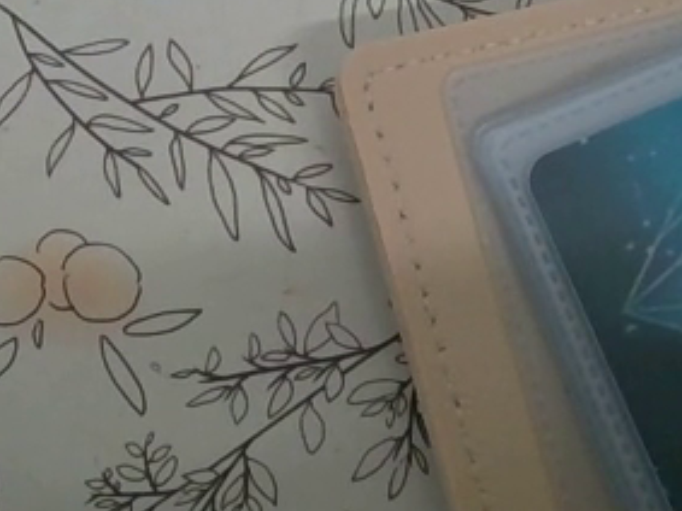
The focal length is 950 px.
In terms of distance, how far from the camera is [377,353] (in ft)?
0.367

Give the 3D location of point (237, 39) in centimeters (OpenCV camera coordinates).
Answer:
(-1.2, -2.6, 11.2)

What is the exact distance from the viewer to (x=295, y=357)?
11.1 centimetres

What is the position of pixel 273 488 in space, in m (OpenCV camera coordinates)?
(-0.008, 0.026, 0.109)

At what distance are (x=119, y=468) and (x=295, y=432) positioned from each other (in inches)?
0.80

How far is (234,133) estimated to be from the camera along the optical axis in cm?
11.1

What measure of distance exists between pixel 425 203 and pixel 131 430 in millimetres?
42

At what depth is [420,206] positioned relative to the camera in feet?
0.363

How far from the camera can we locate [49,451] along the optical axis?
0.106 m

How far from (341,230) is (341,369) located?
0.053 feet

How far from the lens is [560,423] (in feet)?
0.362

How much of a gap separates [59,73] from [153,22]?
0.013 meters

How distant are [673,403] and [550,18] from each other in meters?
0.046

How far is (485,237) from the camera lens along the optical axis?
110mm

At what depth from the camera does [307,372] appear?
4.36 inches

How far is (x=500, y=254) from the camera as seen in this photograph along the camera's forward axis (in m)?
0.109

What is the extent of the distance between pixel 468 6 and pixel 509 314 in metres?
0.037

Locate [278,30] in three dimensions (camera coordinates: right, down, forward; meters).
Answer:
(-0.008, -0.027, 0.113)
